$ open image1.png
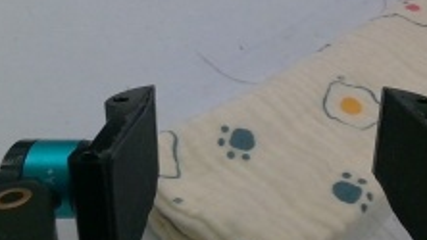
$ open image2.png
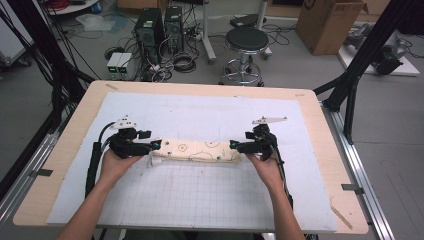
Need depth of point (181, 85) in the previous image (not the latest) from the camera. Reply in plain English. By my estimate, point (181, 85) in the previous image (not the latest) is 20.3 centimetres from the camera.
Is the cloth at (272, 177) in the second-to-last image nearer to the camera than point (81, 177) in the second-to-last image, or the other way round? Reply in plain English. Between the cloth at (272, 177) in the second-to-last image and point (81, 177) in the second-to-last image, the nearer to the camera turns out to be point (81, 177) in the second-to-last image.
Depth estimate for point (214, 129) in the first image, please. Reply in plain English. The distance between the lens and point (214, 129) in the first image is 16.8 centimetres.
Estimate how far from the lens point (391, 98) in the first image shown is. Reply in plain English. The camera is separated from point (391, 98) in the first image shown by 9.5 centimetres.
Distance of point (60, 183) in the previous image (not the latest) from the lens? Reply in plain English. The camera sees point (60, 183) in the previous image (not the latest) at a depth of 7.6 centimetres.
